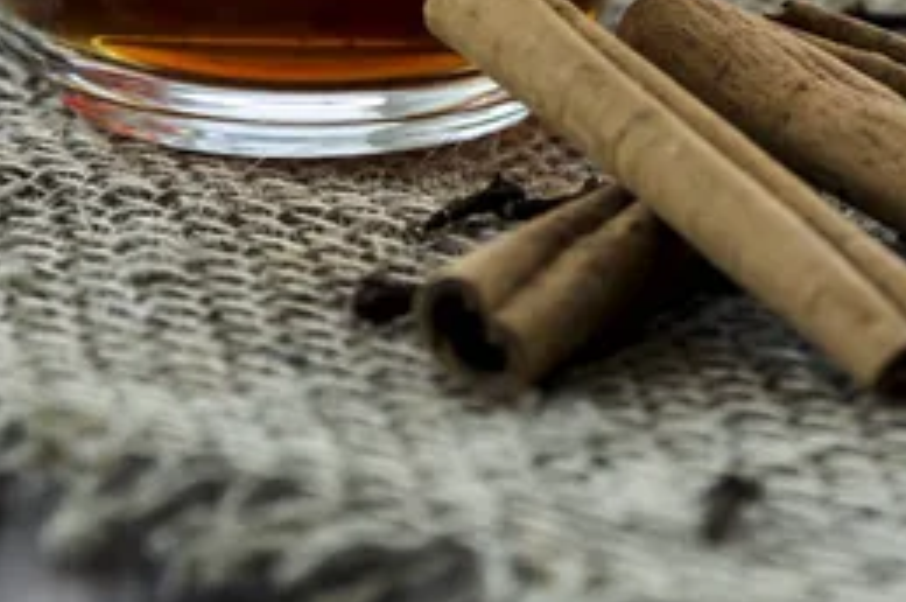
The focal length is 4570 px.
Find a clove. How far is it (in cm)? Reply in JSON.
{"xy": [498, 204], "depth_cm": 48.2}
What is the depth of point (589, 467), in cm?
42.6
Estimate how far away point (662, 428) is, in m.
0.435
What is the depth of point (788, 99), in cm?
47.6
